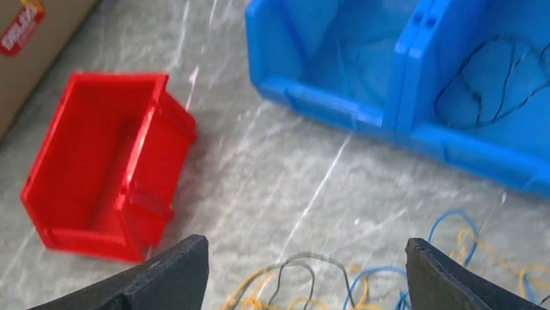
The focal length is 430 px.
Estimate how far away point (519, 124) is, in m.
0.383
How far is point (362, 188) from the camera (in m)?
0.404
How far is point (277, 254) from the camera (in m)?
0.402
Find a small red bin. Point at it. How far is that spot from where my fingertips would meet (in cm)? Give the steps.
Where the fingertips would meet: pixel (304, 245), depth ~ 14.9 cm
Small red bin: pixel (97, 196), depth ~ 47.5 cm
Ahead = object depth - fingertip depth = 47.5 - 14.9 = 32.6 cm
Right of the fingertips ~ -24.5 cm
Down from the fingertips ~ -1.4 cm
Distance = sqrt(ahead**2 + right**2 + down**2) = sqrt(32.6**2 + (-24.5)**2 + (-1.4)**2) = 40.8 cm
